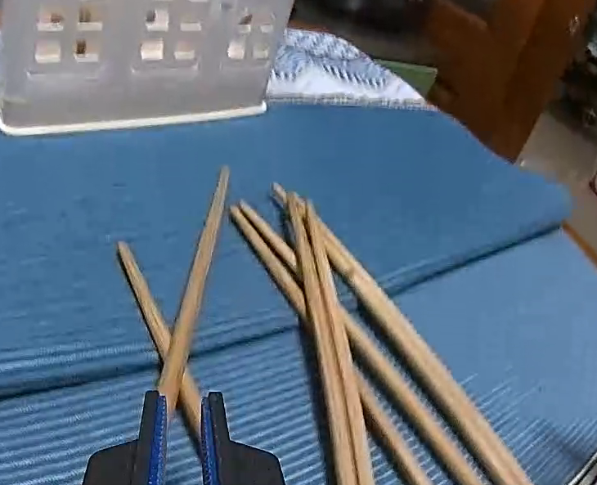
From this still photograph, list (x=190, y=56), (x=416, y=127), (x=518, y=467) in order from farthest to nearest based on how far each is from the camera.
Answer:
(x=416, y=127)
(x=190, y=56)
(x=518, y=467)

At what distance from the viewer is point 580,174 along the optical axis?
356.8 centimetres

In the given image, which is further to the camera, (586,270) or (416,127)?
(416,127)

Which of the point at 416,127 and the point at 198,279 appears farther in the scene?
the point at 416,127

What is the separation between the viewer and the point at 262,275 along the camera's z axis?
233mm

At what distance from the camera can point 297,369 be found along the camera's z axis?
0.21 metres

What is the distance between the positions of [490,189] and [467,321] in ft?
0.53

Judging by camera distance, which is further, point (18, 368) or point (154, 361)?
point (154, 361)

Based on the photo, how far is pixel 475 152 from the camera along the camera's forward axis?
1.491 ft

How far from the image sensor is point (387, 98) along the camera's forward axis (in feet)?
1.61

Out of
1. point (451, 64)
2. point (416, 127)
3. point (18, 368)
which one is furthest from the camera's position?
point (451, 64)

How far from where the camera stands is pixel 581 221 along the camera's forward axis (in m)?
2.86

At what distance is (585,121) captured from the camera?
16.443 feet

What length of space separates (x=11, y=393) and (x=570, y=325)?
0.34 m

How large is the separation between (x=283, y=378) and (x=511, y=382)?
0.14 meters

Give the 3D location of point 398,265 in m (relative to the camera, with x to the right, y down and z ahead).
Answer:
(0.055, 0.012, 0.272)

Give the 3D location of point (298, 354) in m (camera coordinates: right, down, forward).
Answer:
(0.001, 0.048, 0.214)

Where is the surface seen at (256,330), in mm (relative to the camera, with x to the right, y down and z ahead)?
(-17, 37, 209)

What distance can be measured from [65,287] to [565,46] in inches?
46.71

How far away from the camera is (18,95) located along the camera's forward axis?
24.2 centimetres

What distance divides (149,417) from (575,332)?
12.24 inches

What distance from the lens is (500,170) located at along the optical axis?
0.44 metres

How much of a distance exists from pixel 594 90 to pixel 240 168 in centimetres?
612.2
